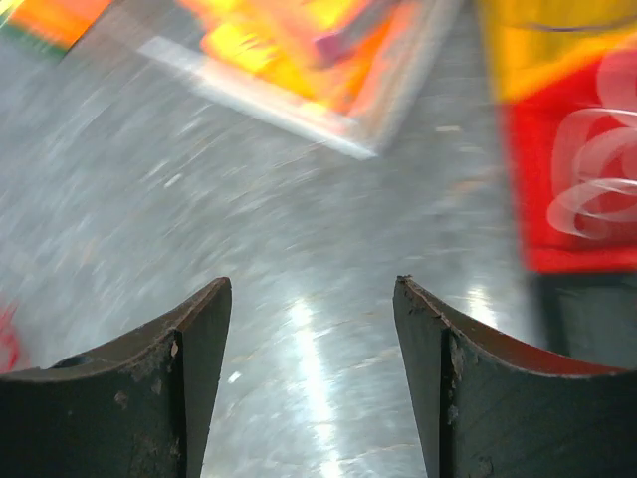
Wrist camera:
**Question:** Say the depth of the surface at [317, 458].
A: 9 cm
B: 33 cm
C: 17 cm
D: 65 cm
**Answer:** B

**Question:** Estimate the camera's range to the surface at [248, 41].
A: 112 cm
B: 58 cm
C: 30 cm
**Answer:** C

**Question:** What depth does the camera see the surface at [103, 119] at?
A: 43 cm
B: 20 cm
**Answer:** A

